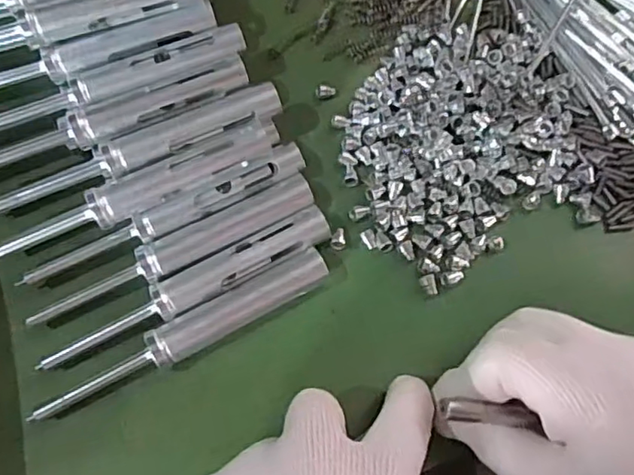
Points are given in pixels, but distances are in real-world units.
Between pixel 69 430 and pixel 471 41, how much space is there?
0.914ft

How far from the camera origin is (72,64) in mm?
286

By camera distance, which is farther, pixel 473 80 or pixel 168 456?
pixel 473 80

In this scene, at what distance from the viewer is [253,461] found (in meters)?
0.21

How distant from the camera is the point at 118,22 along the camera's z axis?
0.29 meters

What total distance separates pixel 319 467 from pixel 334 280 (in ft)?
0.34

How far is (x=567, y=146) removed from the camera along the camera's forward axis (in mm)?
298

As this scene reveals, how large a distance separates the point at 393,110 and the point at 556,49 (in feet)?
0.31

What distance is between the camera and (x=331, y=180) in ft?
0.99

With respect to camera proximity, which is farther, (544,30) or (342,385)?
(544,30)

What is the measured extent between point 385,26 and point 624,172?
0.14 metres

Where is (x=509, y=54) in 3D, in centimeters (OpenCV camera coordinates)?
(10.1, -9.7, 31.3)

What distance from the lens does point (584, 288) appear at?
0.932 ft

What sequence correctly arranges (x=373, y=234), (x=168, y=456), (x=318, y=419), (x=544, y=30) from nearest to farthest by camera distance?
1. (x=318, y=419)
2. (x=168, y=456)
3. (x=373, y=234)
4. (x=544, y=30)

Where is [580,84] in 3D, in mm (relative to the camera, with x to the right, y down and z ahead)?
(136, -79, 307)

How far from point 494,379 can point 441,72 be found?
0.17 metres

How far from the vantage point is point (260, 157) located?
28.0 centimetres

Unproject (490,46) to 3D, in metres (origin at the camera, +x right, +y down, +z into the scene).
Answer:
(0.092, -0.101, 0.315)

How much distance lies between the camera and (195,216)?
0.28 metres

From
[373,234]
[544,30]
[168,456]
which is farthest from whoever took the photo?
[544,30]

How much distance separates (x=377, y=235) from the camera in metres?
0.29

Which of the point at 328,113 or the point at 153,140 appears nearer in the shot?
the point at 153,140

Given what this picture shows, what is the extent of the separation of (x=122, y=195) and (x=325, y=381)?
0.13m
